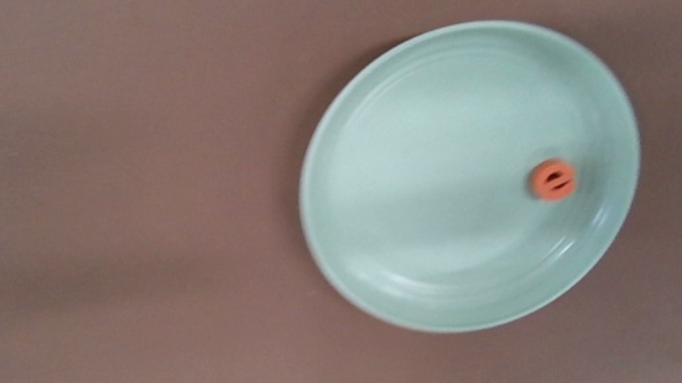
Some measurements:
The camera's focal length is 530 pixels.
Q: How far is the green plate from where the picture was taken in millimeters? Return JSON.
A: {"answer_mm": 335}
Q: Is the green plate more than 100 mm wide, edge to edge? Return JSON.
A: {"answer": true}
